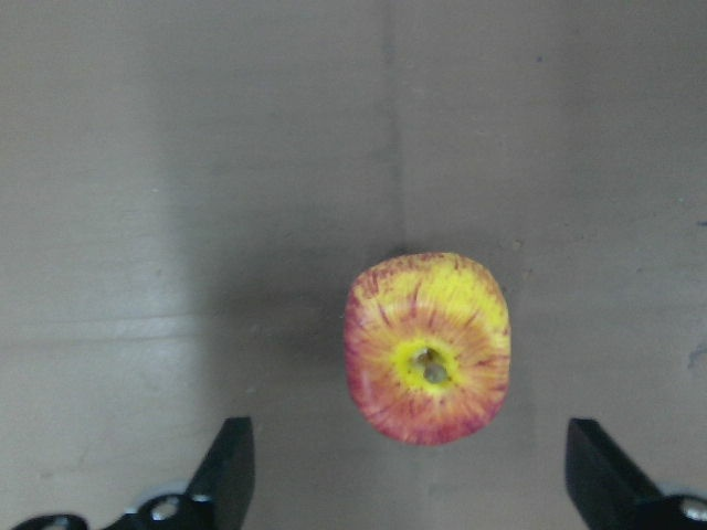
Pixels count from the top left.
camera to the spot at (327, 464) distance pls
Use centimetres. Roughly 26.9 centimetres.
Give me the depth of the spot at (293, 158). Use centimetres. I'd say 24.7 centimetres.
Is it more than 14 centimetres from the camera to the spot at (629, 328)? yes
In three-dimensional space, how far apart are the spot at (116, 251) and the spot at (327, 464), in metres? Close to 0.153 metres.
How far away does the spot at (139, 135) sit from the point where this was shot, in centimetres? Looks like 24.7 centimetres.
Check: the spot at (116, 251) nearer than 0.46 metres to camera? yes
